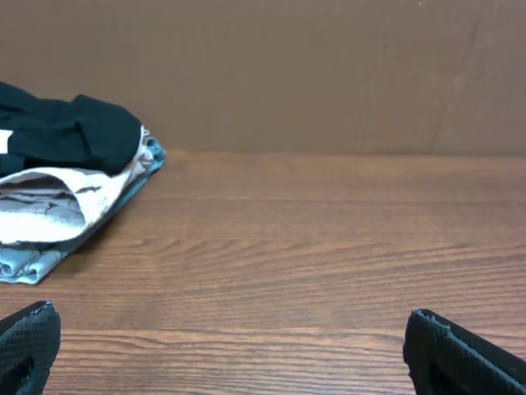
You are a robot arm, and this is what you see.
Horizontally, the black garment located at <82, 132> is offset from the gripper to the left.
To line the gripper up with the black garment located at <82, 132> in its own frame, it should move 0.16 metres left and 0.04 metres down.
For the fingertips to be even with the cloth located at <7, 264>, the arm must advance 0.19 metres.
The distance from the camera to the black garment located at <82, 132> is 0.39 metres.
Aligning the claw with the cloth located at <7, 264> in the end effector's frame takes 0.20 metres left and 0.13 metres down.
